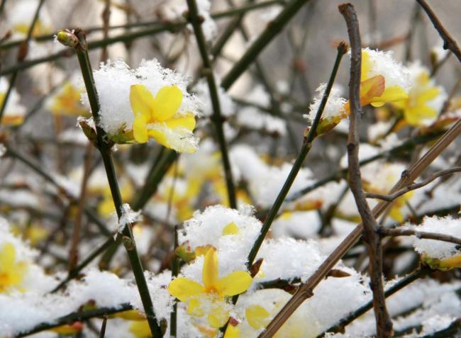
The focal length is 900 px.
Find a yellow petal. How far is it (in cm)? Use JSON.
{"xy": [210, 270], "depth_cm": 25.2}
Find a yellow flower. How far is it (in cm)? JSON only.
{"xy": [210, 290], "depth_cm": 25.6}
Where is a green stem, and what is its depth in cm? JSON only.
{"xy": [298, 160], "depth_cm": 25.2}
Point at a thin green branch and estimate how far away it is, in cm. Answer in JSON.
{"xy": [110, 173], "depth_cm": 24.2}
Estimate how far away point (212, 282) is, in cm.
25.4
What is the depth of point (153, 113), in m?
0.252
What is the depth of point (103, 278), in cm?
31.7
